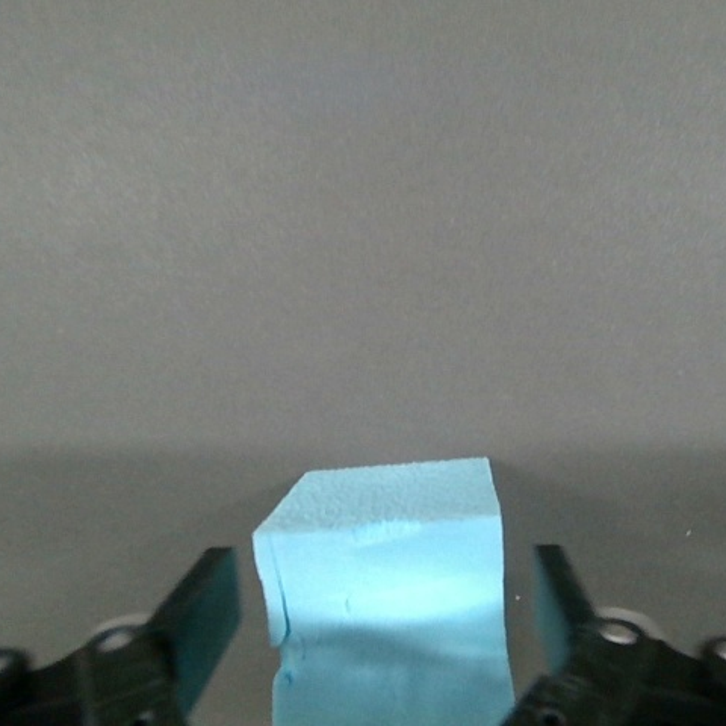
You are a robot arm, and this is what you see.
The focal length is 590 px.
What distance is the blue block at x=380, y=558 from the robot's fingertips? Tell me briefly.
Something like 3 centimetres.
